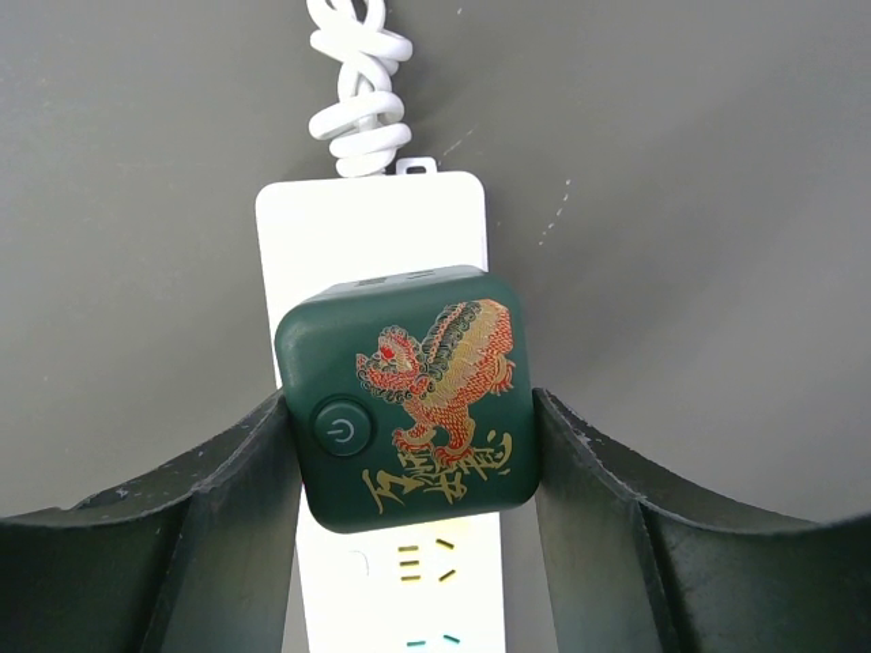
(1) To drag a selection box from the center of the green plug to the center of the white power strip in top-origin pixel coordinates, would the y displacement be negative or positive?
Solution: positive
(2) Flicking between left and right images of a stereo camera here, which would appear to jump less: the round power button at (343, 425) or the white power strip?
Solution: the white power strip
